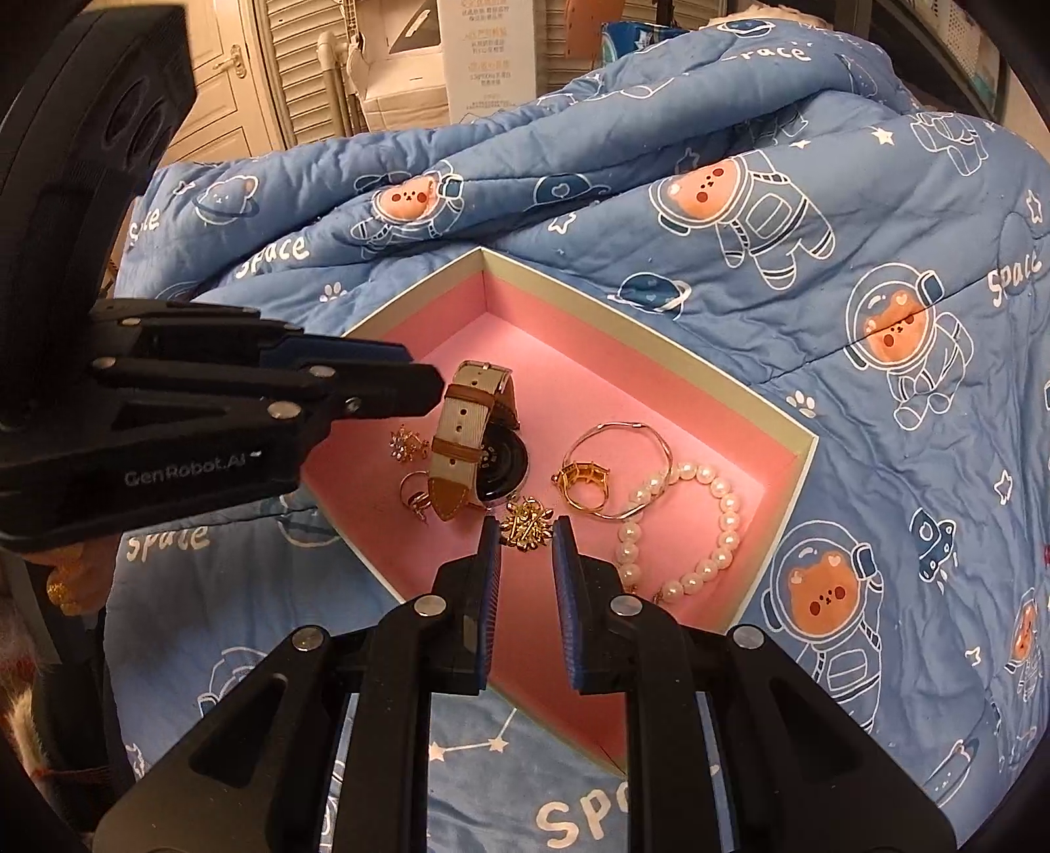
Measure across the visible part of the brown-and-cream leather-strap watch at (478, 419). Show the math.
Physical size ~ 5.8 cm
Edge pixels: (452, 517), (493, 365)
Size in the image = sqrt((493 - 452)**2 + (517 - 365)**2) = 157 px
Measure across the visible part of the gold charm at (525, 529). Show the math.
Physical size ~ 1.8 cm
Edge pixels: (519, 549), (536, 499)
Size in the image = sqrt((536 - 519)**2 + (549 - 499)**2) = 53 px
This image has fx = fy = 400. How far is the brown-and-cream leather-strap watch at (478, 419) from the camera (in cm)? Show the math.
Depth = focal length * physical size / size in the image = 400 * 5.8 / 157 = 14.8 cm
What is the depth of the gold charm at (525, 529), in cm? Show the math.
Depth = focal length * physical size / size in the image = 400 * 1.8 / 53 = 13.6 cm
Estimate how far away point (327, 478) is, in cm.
18.6
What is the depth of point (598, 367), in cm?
21.4
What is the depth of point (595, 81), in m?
0.266
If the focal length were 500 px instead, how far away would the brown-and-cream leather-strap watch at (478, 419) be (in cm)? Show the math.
Depth = focal length * physical size / size in the image = 500 * 5.8 / 157 = 18.5 cm
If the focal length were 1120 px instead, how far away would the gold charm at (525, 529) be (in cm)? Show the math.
Depth = focal length * physical size / size in the image = 1120 * 1.8 / 53 = 38.0 cm
